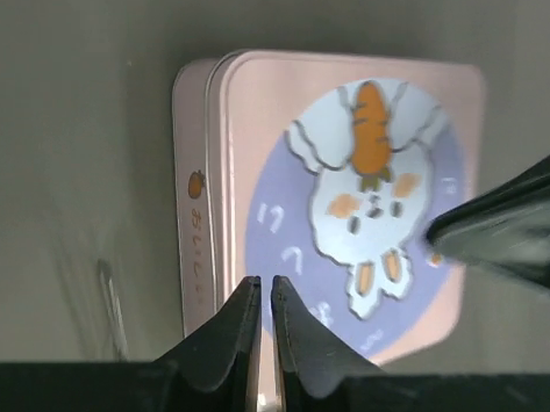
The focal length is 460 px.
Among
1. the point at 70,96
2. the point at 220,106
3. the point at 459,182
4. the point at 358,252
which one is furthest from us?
the point at 459,182

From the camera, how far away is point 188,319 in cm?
25.1

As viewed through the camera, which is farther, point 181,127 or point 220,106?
point 181,127

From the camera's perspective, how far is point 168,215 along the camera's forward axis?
9.56 inches

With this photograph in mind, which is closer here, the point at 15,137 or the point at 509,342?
the point at 15,137

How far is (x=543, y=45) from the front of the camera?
39.4 centimetres

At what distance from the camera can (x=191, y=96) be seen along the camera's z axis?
20.6 centimetres

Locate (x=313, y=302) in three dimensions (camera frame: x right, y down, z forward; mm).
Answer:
(19, 49, 229)

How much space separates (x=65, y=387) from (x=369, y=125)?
0.207m

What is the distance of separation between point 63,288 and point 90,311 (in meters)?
0.019

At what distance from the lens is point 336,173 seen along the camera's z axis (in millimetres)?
219

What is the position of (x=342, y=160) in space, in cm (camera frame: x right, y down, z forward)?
(3.2, -2.1, 21.9)

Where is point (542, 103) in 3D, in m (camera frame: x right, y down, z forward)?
(0.237, -0.090, 0.411)

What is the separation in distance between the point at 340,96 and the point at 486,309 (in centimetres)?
32.3

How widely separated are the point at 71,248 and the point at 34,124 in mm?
61

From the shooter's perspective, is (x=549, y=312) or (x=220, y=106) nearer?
(x=220, y=106)

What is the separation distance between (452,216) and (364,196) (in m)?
0.054

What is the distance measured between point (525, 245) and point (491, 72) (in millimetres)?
225

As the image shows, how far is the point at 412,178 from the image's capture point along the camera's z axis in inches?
9.59

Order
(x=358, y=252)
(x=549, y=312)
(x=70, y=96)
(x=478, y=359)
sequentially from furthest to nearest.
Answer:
(x=549, y=312) > (x=478, y=359) > (x=358, y=252) > (x=70, y=96)

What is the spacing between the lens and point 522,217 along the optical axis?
17.7 centimetres

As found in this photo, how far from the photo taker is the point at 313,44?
0.884 feet

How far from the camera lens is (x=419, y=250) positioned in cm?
26.0
